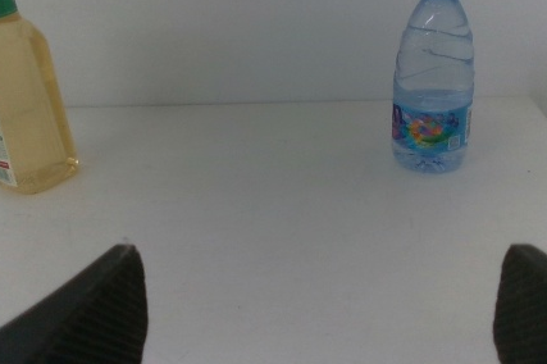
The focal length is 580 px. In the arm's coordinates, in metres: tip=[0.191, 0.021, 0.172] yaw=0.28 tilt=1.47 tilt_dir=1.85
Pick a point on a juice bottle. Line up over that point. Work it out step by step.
Juice bottle: pixel (3, 62)
Going straight down, the gripper lands: below the picture
Error right in the picture ≈ -0.228 m
Error up in the picture ≈ 0.330 m
Picture right, in the arm's axes = (cos(yaw), sin(yaw)) = (cos(0.28), sin(0.28)) = (0.961, 0.276)
Picture up, in the arm's axes = (-sin(yaw), cos(yaw)) = (-0.276, 0.961)
Move = error right × picture right + error up × picture up = -0.228 × (0.961, 0.276) + 0.330 × (-0.276, 0.961) = (-0.310, 0.254) m
Goal = tip + move = (0.191, 0.021) + (-0.310, 0.254) = (-0.119, 0.275) m
Length of the move = √((-0.310)² + 0.254²) = 0.401 m
Lined up before moving (within 0.02 m)? 0.401 ≥ 0.02, so no
